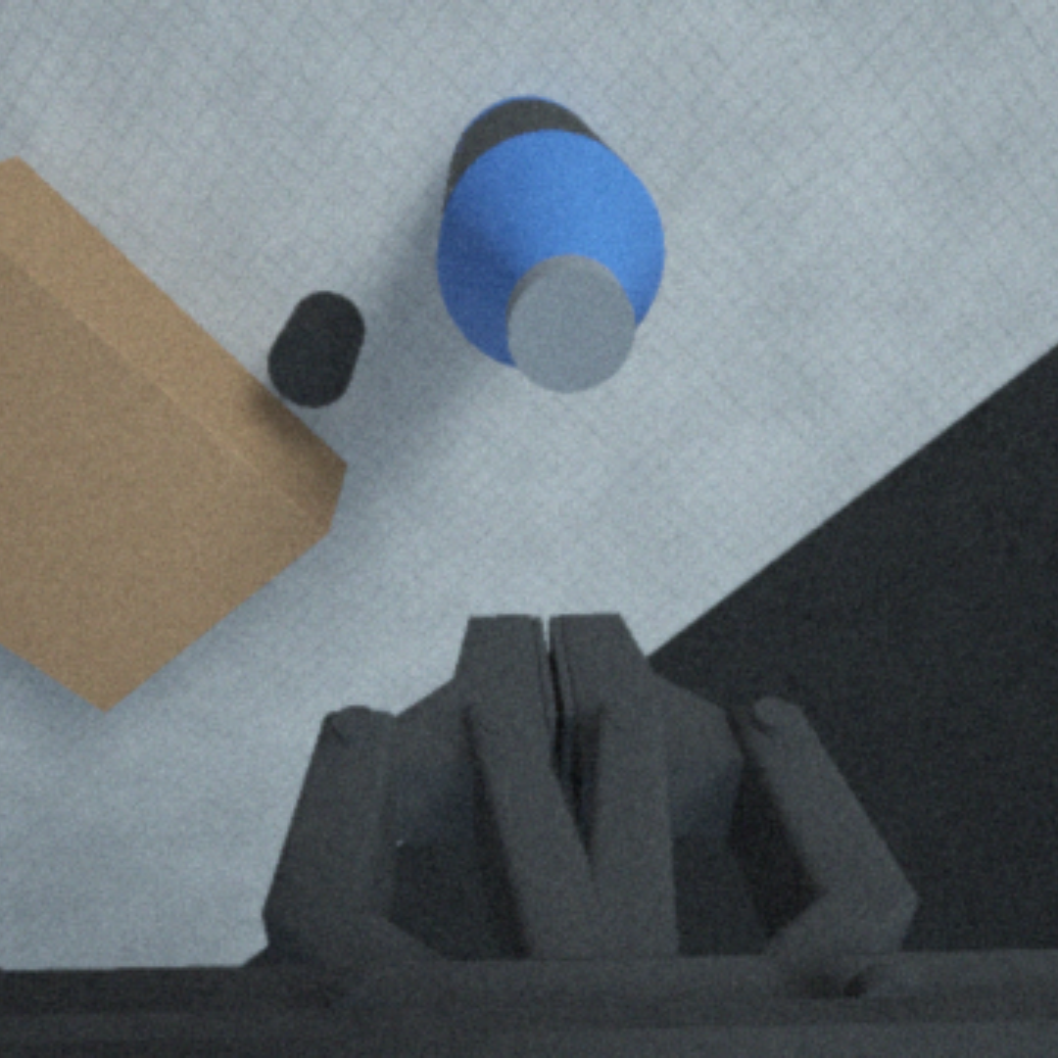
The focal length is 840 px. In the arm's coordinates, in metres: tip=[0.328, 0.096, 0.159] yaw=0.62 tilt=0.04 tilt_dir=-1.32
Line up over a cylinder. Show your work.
Cylinder: pixel (318, 351)
Going straight down, the gripper lands at: (508, 326)
Gap right in the picture ≈ -0.075 m
Gap up in the picture ≈ -0.051 m
Picture right, in the arm's axes = (cos(yaw), sin(yaw)) = (cos(0.62), sin(0.62)) = (0.814, 0.581)
Picture up, in the arm's axes = (-sin(yaw), cos(yaw)) = (-0.581, 0.814)
Move = gap right * picture right + gap up * picture up = -0.075 * (0.814, 0.581) + (-0.051) * (-0.581, 0.814) = (-0.031, -0.085) m
New position = tip + move = (0.328, 0.096) + (-0.031, -0.085) = (0.297, 0.011) m
Distance to move = sqrt((-0.031)^2 + (-0.085)^2) = 0.090 m
Lined up before the move (within 0.02 m)? 0.090 >= 0.02, so no
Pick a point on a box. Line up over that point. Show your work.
Box: pixel (42, 439)
Going straight down, the gripper lands at: (508, 326)
Gap right in the picture ≈ -0.194 m
Gap up in the picture ≈ -0.084 m
Picture right, in the arm's axes = (cos(yaw), sin(yaw)) = (cos(0.62), sin(0.62)) = (0.814, 0.581)
Picture up, in the arm's axes = (-sin(yaw), cos(yaw)) = (-0.581, 0.814)
Move = gap right * picture right + gap up * picture up = -0.194 * (0.814, 0.581) + (-0.084) * (-0.581, 0.814) = (-0.109, -0.181) m
New position = tip + move = (0.328, 0.096) + (-0.109, -0.181) = (0.219, -0.085) m
Distance to move = sqrt((-0.109)^2 + (-0.181)^2) = 0.211 m
Lined up before the move (within 0.02 m)? 0.211 >= 0.02, so no
